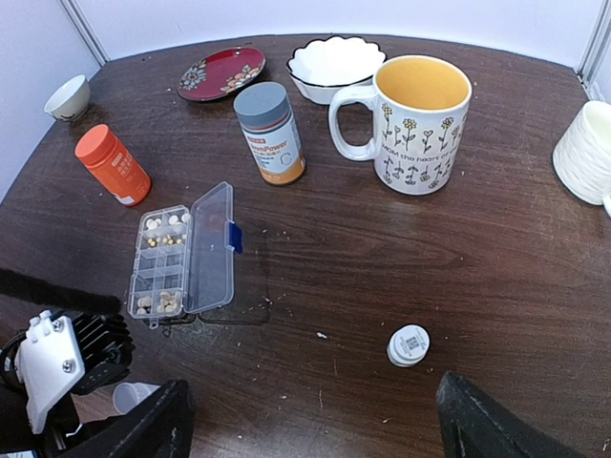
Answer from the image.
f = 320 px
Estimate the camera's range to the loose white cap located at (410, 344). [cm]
Somewhere near 21.3 cm.

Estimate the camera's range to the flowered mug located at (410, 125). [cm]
Somewhere near 24.5 cm.

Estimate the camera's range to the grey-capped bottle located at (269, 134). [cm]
Somewhere near 29.3 cm.

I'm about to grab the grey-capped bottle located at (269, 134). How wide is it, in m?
Somewhere near 0.050 m.

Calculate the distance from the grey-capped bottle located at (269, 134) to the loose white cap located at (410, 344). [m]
That's roughly 0.217 m.

